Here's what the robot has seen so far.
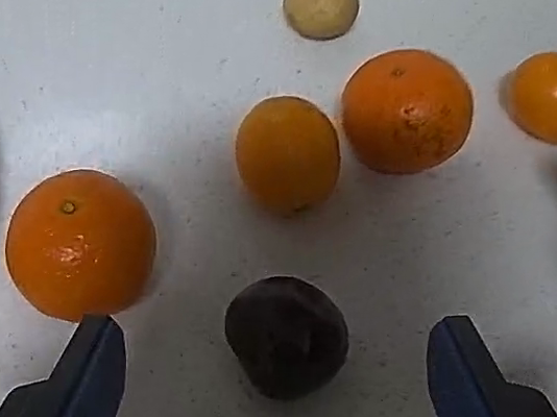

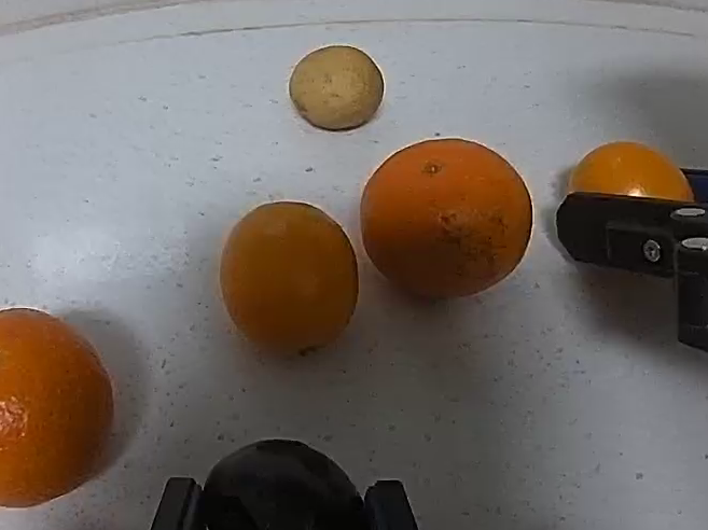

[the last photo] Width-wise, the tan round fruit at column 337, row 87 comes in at 3 centimetres.
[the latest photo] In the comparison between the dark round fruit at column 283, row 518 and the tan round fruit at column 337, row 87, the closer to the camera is the dark round fruit.
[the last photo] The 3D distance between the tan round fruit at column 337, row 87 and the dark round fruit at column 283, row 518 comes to 13 centimetres.
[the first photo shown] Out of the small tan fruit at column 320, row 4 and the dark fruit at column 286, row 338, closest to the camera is the dark fruit.
